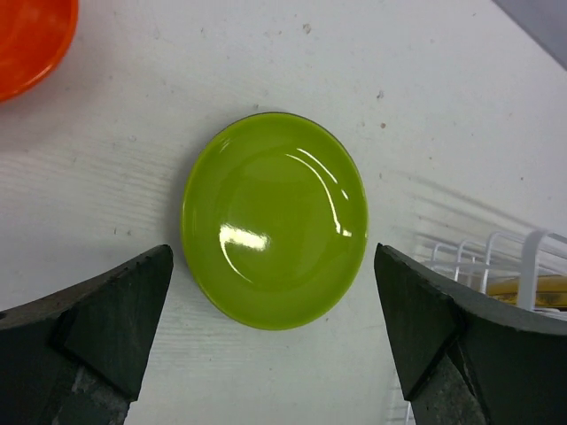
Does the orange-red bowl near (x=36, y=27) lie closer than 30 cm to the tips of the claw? Yes
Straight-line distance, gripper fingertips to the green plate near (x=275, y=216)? ~10.8 cm
